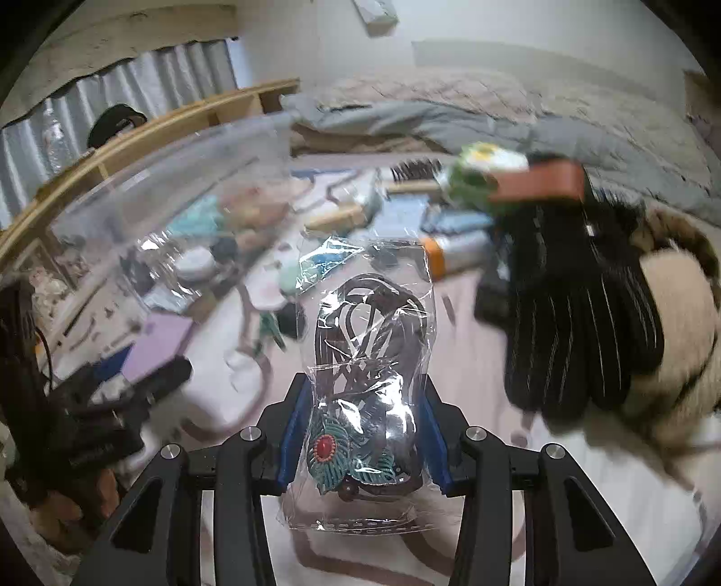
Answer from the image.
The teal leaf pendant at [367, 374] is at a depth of 4.8in.
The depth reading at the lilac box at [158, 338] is 6.5in.
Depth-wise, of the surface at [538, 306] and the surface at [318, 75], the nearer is the surface at [538, 306].
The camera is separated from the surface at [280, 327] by 10.3in.
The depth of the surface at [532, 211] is 8.5in.
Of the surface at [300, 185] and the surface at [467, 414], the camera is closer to the surface at [467, 414].
